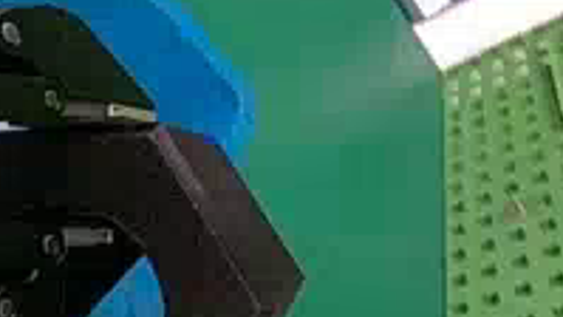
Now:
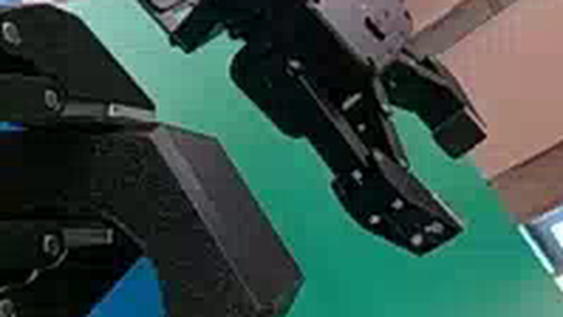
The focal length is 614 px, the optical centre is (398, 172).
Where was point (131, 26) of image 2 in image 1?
out of view
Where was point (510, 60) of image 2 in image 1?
out of view
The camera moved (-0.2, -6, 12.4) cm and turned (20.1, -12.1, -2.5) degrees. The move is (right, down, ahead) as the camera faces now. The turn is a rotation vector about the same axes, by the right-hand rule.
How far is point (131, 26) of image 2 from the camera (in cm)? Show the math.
Match in image 1: out of view, so can't triangulate
Estimated depth: about 55.9 cm
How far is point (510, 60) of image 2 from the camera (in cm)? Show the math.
Match in image 1: out of view, so can't triangulate
Estimated depth: about 235.0 cm
